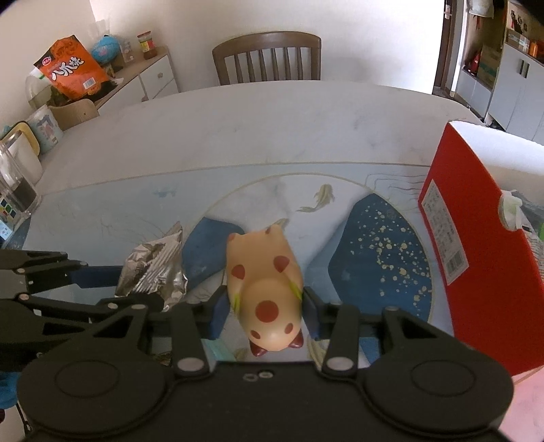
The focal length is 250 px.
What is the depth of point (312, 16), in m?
0.77
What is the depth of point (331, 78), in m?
1.01
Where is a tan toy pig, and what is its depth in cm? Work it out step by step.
Pixel: (263, 272)
Edge pixels: (254, 231), (278, 350)
Size in pixels = √((278 - 254)² + (350 - 231)²) = 121 px
True size ≈ 6.7 cm
Distance = focal length · true size / size in pixels = 250 · 6.7 / 121 = 13.8 cm
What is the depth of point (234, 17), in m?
0.79
